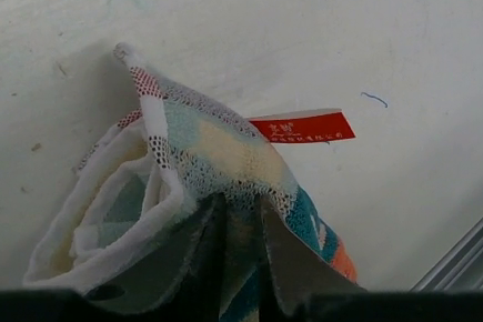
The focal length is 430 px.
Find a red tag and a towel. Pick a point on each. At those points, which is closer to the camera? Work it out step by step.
Red tag: at (315, 126), depth ≈ 16.1 cm
Towel: at (180, 150), depth ≈ 13.2 cm
Comparison: 13.2 < 16.1
Closer to the camera: towel
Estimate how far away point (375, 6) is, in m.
0.248
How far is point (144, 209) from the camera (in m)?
0.133
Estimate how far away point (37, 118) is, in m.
0.154
